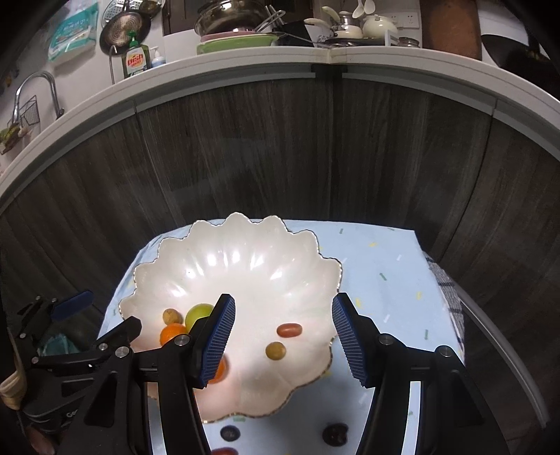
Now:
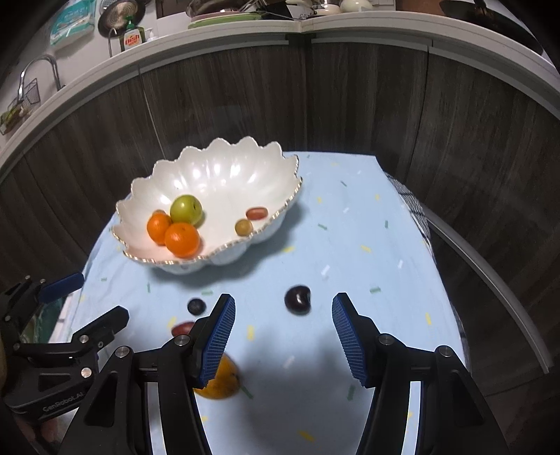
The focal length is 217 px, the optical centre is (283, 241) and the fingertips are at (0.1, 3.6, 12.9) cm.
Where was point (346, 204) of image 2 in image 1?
[386, 307]
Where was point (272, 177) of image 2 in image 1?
[304, 276]
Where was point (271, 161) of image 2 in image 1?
[302, 255]
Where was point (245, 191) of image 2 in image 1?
[271, 288]
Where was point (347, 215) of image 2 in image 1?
[387, 325]
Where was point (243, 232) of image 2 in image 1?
[275, 358]
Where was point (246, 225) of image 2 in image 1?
[279, 350]
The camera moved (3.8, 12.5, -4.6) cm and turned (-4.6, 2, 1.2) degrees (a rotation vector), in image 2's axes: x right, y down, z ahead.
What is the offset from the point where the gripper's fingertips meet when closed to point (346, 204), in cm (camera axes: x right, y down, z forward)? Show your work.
In image 1: (386, 307)
Lens distortion: too large to triangulate
Depth ≈ 32.0 cm
Right of the camera ≈ 9.7 cm
Down from the camera ≈ -5.7 cm
From the fingertips = (right, down, depth) - fingertips = (9.7, -5.7, 32.0) - (0.1, 3.6, 12.9) = (9.6, -9.3, 19.1) cm
Between the fingers? no
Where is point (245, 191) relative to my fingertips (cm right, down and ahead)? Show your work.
In image 1: (271, 288)
Lens distortion: small
With the camera's turn undone = (271, 288) rotated by (4.6, -2, -1.2) degrees = (264, 270)
Shift in y = 270 - 191 = 79 px
Pixels from centre = 270 - 241 = 29 px
Depth = (focal length × move down - pixels from centre × move ahead) / shift = (217 × 12.5 - 29 × (-4.6)) / 79 = (2712.5 - (-133.4)) / 79 = 2845.9 / 79 = 36.0 cm
Right of the camera ≈ -6.5 cm
Down from the camera ≈ -8.5 cm
From the fingertips = (right, down, depth) - fingertips = (-6.5, -8.5, 36.0) - (0.1, 3.6, 12.9) = (-6.6, -12.1, 23.1) cm
Between the fingers? no
